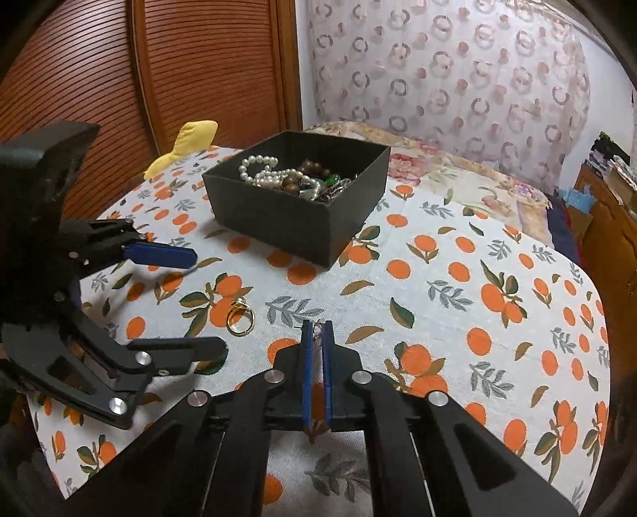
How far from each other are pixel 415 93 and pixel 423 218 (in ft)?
6.153

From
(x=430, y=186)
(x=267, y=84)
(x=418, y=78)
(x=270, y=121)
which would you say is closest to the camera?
(x=430, y=186)

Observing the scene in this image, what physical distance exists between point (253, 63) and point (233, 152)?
0.869 m

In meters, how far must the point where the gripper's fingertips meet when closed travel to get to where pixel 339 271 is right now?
0.066

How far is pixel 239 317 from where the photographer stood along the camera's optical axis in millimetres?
159

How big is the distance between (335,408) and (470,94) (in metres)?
2.049

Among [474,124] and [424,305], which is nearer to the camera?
[424,305]

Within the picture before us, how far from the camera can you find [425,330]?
146 millimetres

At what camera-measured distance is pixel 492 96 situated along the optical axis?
108.5 cm

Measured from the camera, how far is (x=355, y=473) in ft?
0.299

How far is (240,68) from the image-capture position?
0.768 m

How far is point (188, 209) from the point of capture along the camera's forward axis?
257 millimetres

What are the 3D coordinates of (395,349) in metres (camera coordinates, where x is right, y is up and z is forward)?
(0.048, -0.049, 0.139)

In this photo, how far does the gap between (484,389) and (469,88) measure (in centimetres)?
199.8

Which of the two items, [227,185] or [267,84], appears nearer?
[227,185]

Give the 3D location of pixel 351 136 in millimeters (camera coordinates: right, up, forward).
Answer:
(174, 671, 1112)

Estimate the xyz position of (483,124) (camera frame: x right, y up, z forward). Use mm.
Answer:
(1245, 1077, 1281)

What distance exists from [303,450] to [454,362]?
10.3 centimetres

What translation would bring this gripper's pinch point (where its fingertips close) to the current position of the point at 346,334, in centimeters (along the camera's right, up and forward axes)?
(1.7, -0.5, 1.9)

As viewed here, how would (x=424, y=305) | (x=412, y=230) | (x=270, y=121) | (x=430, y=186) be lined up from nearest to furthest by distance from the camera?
(x=424, y=305) → (x=412, y=230) → (x=430, y=186) → (x=270, y=121)

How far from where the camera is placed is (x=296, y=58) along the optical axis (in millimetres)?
1495

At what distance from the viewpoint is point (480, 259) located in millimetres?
185

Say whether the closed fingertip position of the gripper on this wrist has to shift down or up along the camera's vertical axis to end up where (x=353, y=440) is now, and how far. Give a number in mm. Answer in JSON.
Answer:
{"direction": "down", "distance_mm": 53}

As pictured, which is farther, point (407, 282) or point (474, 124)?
point (474, 124)

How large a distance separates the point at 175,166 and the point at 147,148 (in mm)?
520

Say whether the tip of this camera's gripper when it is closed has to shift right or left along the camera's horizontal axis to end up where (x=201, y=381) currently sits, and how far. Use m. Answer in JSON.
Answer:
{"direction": "left", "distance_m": 0.072}

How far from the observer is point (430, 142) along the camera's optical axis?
5.392 ft
